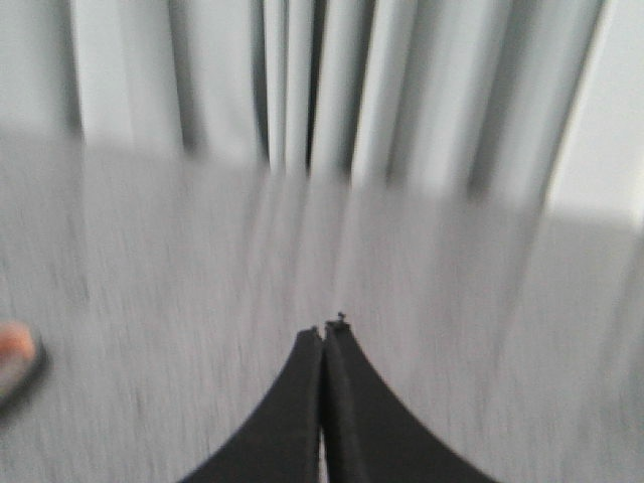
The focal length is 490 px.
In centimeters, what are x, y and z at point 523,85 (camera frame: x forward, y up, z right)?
(63.6, 18.7, 25.3)

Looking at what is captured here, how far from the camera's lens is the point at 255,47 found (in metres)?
0.61

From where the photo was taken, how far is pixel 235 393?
0.25 metres

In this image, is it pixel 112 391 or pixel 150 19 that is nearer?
pixel 112 391

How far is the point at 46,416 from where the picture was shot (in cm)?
21.9

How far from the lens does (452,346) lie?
1.036ft

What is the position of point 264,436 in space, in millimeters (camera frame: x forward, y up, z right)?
(71, -30, -9)

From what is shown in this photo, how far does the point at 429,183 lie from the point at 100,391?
0.52 meters

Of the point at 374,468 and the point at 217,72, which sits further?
the point at 217,72

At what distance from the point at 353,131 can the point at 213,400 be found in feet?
1.57

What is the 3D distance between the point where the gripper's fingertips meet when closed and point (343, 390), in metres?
0.03

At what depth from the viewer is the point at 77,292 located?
314mm

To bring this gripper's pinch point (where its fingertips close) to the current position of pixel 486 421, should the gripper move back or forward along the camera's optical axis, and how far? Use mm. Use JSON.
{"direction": "forward", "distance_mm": 140}

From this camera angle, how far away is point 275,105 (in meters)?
0.64

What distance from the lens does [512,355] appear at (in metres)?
0.32

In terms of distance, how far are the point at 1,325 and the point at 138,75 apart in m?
0.42

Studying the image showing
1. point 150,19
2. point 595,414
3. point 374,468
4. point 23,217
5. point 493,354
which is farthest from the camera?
point 150,19

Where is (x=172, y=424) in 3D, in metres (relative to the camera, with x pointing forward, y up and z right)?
(0.226, -0.088, -0.070)

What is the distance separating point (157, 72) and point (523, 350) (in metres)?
0.53

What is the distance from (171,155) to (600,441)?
0.53 metres

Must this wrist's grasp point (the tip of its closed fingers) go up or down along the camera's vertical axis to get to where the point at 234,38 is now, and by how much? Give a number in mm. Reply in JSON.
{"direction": "up", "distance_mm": 267}

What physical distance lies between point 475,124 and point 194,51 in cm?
37.4

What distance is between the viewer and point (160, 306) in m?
0.31

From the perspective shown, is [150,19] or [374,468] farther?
[150,19]

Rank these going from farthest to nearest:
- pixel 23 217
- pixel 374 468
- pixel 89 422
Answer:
pixel 23 217 > pixel 89 422 > pixel 374 468

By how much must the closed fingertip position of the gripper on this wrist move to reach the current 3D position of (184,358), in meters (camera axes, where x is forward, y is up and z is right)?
(0.151, -0.037, -0.077)

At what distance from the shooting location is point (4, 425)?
0.694 ft
